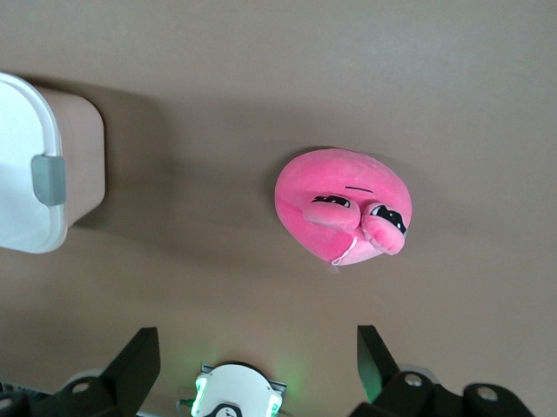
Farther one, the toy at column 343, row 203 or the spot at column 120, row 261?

spot at column 120, row 261

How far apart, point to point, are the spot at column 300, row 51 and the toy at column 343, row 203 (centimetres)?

24.4

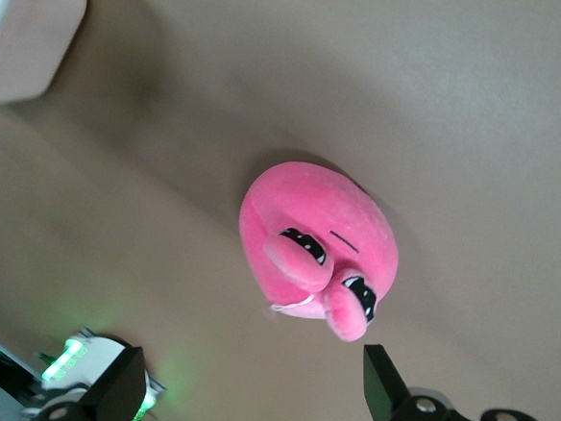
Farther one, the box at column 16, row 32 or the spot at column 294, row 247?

box at column 16, row 32

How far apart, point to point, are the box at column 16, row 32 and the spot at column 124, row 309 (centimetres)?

42.2

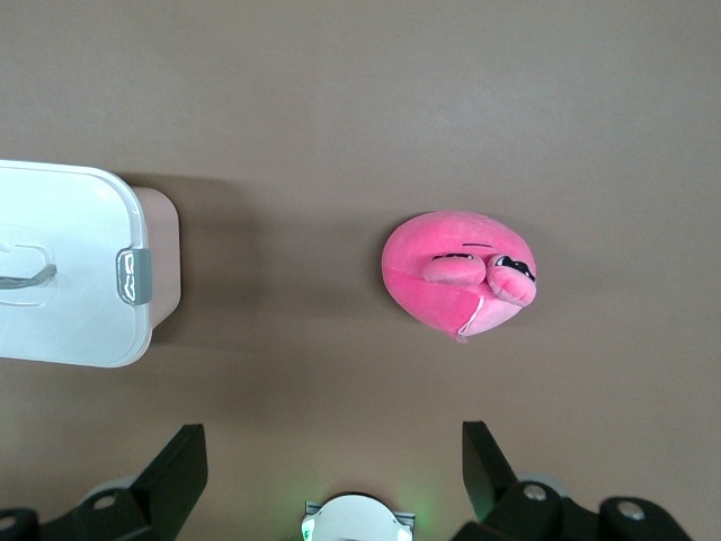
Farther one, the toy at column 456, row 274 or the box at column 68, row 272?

box

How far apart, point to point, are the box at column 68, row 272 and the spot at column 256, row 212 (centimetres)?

24.2

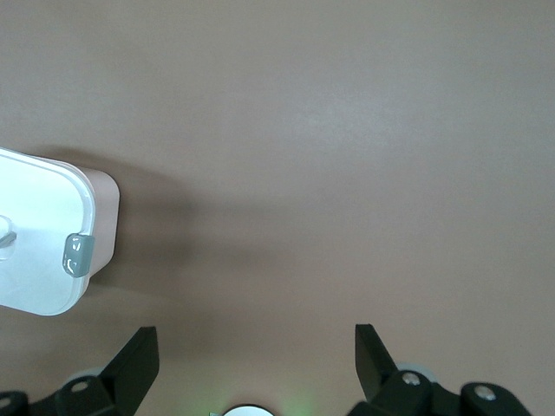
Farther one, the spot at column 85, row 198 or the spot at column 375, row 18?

spot at column 375, row 18

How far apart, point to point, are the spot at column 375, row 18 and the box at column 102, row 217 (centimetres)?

58.8

